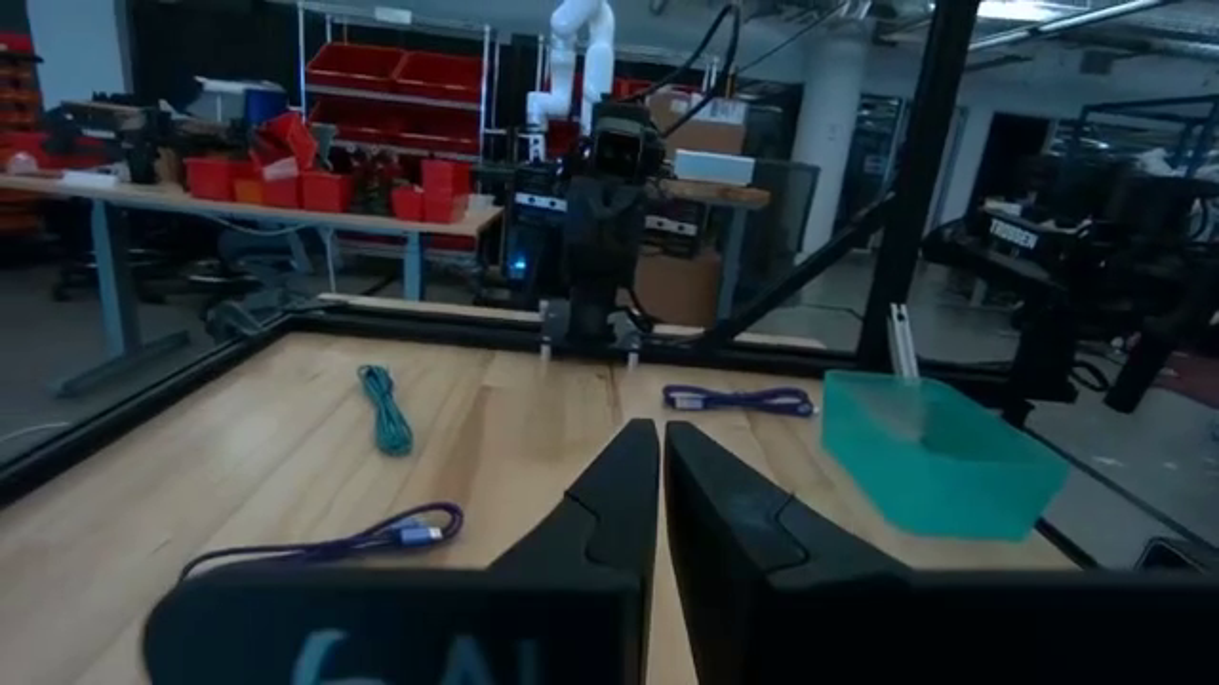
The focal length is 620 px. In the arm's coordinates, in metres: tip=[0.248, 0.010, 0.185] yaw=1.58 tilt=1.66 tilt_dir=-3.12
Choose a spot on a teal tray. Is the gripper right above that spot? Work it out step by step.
Teal tray: at (959, 476)
Where the gripper would land: below the picture
Gap right in the picture ≈ 0.253 m
Gap up in the picture ≈ 0.305 m
Picture right, in the arm's axes = (cos(yaw), sin(yaw)) = (cos(1.58), sin(1.58)) = (-0.009, 1.000)
Picture up, in the arm's axes = (-sin(yaw), cos(yaw)) = (-1.000, -0.009)
Move = gap right × picture right + gap up × picture up = 0.253 × (-0.009, 1.000) + 0.305 × (-1.000, -0.009) = (-0.307, 0.250) m
New position = tip + move = (0.248, 0.010) + (-0.307, 0.250) = (-0.059, 0.260) m
Distance to move = √((-0.307)² + 0.250²) = 0.396 m
Lined up (within 0.02 m)? 0.396 ≥ 0.02, so no
